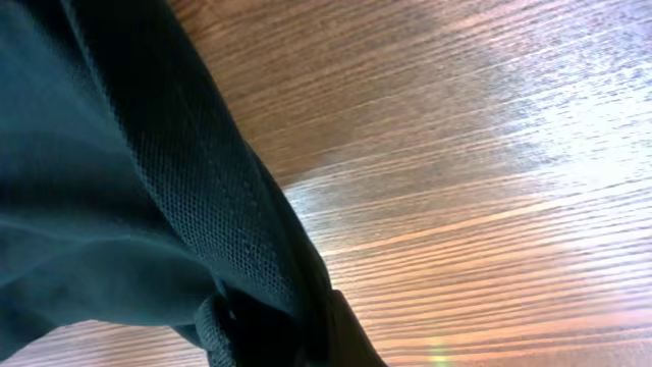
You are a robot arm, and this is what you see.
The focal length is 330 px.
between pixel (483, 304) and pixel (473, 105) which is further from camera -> pixel (483, 304)
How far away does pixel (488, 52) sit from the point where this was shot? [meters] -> about 0.116 meters
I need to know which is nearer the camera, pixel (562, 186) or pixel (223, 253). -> pixel (223, 253)
